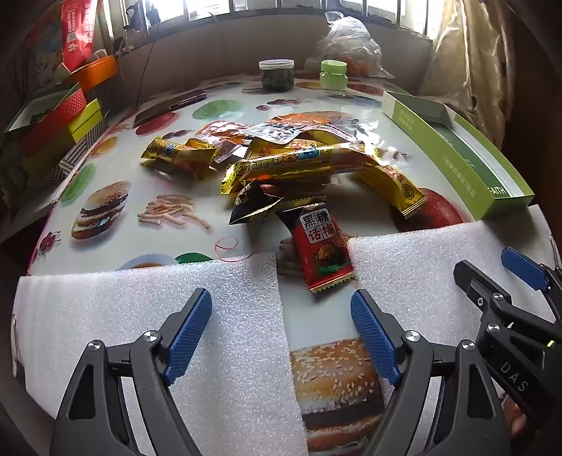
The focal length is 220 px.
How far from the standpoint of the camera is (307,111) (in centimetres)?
28.0

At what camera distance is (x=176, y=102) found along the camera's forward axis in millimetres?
348

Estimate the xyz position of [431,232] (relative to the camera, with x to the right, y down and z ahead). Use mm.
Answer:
(118, -2, 138)

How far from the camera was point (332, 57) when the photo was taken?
16.49 inches

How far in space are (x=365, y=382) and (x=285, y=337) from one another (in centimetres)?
5.3

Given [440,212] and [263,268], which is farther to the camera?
[440,212]

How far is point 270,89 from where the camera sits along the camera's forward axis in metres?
0.36

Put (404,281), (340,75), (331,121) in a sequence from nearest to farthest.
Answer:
(404,281) < (331,121) < (340,75)

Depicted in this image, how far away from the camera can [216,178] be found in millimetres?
194

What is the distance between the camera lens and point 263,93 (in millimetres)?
346

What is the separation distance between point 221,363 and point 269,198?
4.07 inches

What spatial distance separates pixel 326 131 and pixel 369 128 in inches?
3.79

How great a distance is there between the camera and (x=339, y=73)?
0.31 metres

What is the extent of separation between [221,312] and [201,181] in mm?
129

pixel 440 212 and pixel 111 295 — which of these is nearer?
pixel 111 295

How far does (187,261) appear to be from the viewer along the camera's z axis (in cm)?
14.4

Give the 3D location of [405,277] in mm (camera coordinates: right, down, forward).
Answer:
(81, 26, 119)

